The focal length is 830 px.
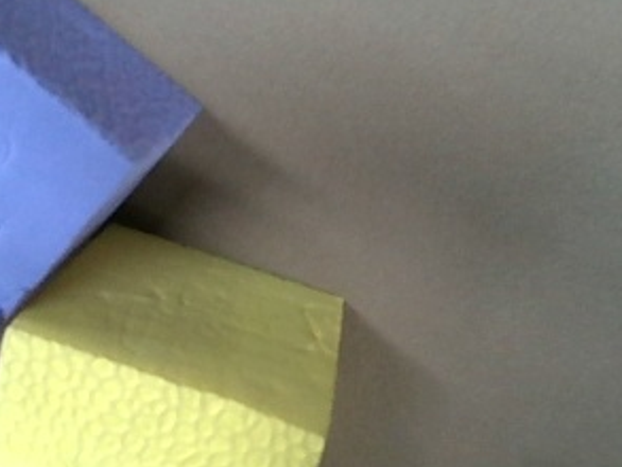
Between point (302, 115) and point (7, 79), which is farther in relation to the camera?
point (302, 115)

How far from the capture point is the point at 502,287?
194mm

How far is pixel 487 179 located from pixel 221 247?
62 mm

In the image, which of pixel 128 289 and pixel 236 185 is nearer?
pixel 128 289

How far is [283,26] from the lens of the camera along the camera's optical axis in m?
0.179

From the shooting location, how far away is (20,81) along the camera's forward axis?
12.7cm

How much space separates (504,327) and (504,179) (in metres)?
0.036

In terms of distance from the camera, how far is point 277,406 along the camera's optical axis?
144 mm

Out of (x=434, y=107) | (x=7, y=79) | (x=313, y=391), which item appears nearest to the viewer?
(x=7, y=79)

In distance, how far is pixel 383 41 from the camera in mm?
179

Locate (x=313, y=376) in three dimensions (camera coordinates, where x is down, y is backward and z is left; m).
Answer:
(0.028, -0.159, 0.000)

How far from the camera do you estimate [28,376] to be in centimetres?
13.9

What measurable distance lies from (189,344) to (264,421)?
0.023 m

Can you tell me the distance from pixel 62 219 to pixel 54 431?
0.129 feet

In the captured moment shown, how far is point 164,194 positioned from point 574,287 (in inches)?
3.79

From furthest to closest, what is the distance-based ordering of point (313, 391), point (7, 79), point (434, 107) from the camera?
point (434, 107), point (313, 391), point (7, 79)

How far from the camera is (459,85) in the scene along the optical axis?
181 mm

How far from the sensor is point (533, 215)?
189 mm

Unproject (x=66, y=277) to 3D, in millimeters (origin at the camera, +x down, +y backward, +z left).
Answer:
(9, -161, 49)

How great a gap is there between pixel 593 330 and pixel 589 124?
4.8cm

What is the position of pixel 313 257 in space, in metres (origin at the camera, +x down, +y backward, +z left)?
(0.006, -0.195, 0.000)

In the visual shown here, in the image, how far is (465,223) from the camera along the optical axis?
190 mm
